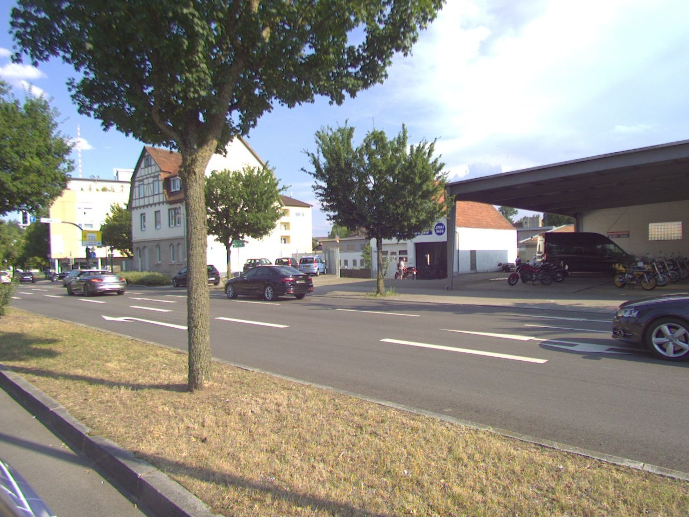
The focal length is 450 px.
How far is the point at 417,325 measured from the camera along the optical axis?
410 inches

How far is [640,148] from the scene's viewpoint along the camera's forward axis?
15.1 meters

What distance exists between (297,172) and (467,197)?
330 inches

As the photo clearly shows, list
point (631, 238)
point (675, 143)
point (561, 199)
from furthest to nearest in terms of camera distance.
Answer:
point (631, 238) → point (561, 199) → point (675, 143)

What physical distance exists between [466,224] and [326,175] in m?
16.0

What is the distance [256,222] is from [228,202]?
2.38m

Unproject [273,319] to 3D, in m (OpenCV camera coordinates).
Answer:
(-1.91, 1.61, 12.18)

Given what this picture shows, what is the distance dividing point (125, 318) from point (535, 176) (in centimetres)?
1560

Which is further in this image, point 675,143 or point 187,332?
point 675,143

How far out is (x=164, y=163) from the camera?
40.7m

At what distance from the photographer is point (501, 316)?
38.4 ft

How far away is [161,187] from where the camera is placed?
39.4 meters

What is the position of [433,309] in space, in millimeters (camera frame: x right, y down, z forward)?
(2874, 1580, 14159)

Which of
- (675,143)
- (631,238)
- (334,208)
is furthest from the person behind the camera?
(631,238)

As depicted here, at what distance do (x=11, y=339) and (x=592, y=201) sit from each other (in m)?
28.7

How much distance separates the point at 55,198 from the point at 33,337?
5.57 meters

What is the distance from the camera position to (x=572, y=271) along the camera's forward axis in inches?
1033

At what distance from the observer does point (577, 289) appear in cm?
1881

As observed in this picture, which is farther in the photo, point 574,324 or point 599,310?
point 599,310

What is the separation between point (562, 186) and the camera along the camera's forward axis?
20791 millimetres

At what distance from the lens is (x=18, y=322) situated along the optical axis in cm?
1190

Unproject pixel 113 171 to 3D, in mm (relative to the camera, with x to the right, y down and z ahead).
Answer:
(-41249, -15129, 81709)

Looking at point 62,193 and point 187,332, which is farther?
point 62,193
